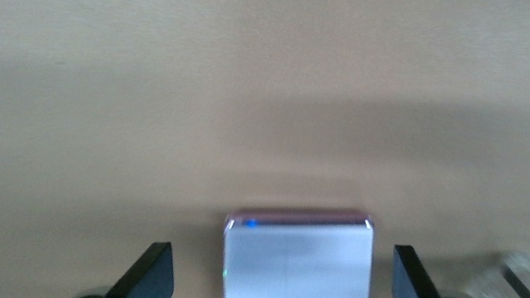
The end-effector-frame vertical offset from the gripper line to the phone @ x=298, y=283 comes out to 1.2 inches down.
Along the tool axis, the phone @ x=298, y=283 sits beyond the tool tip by 1.1 inches.
